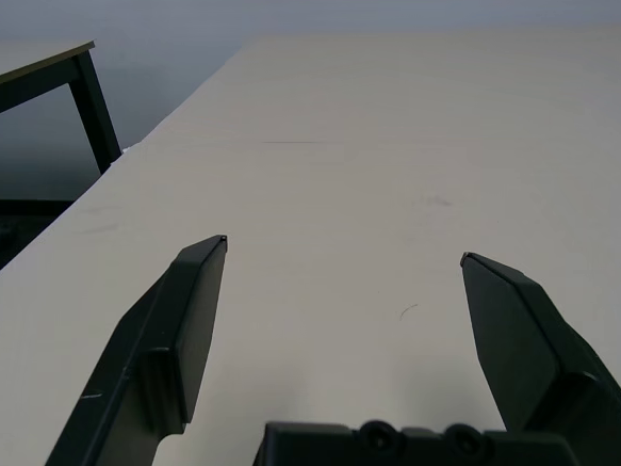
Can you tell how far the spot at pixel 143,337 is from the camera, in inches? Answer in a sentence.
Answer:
From the lens, the spot at pixel 143,337 is about 3.1 inches away.
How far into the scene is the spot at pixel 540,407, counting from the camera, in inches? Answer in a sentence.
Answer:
From the lens, the spot at pixel 540,407 is about 3.3 inches away.
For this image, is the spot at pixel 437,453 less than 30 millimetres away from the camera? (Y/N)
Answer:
N.
